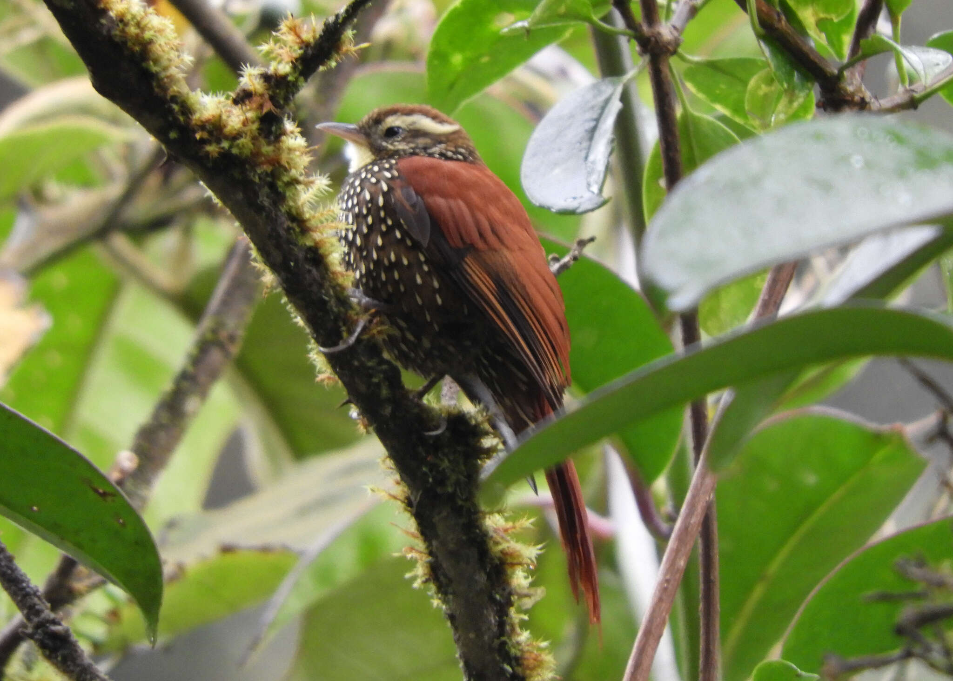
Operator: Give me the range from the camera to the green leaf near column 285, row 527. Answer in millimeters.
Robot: Around 450 mm.
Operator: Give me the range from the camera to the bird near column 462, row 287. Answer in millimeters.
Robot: Around 361 mm.
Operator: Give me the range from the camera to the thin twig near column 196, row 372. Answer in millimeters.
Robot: Around 429 mm.
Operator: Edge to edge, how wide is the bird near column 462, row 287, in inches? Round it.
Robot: Around 2 in.
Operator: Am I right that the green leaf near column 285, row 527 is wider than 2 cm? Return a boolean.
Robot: True
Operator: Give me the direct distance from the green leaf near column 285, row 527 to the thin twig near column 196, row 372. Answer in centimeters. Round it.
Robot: Around 6 cm.
